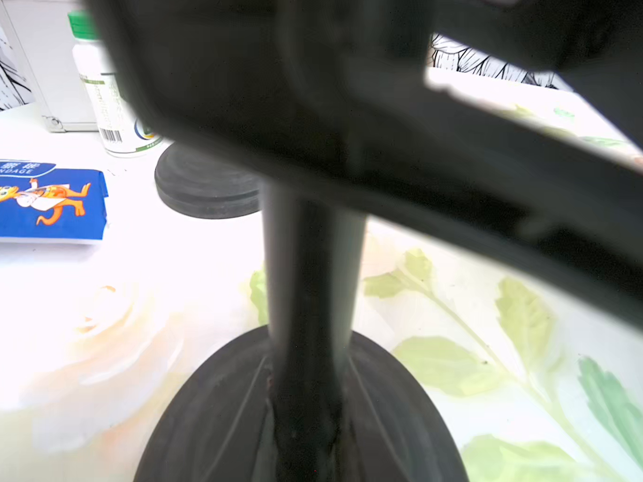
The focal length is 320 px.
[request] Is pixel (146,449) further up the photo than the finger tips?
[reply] no
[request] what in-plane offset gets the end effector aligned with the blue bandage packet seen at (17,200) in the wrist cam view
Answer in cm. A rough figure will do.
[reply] left by 17 cm, up by 0 cm
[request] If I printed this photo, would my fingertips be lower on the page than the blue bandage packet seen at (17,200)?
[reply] yes
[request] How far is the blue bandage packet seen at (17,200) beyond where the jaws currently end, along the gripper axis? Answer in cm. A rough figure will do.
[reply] 10 cm
